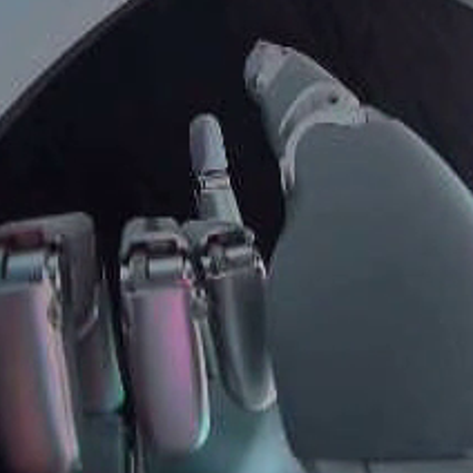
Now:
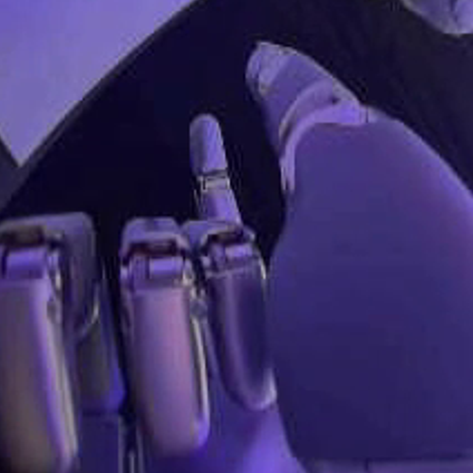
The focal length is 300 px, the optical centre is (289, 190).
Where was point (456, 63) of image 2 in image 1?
[435, 62]
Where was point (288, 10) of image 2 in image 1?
[262, 5]
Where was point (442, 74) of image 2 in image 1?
[421, 73]
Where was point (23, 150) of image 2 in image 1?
out of view
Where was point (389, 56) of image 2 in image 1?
[365, 54]
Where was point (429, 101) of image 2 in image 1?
[406, 99]
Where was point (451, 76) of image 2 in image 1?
[430, 75]
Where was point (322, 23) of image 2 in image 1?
[296, 19]
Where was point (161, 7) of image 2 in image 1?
out of view
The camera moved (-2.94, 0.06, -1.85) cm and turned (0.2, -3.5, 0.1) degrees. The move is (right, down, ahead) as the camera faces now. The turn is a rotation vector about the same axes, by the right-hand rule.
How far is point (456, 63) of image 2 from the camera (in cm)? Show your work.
Same point in image 1: (435, 62)
Lens distortion: too large to triangulate
Depth by eye ≈ 136.0 cm
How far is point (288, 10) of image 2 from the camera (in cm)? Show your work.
Same point in image 1: (262, 5)
Lens distortion: too large to triangulate
Depth by eye ≈ 84.7 cm
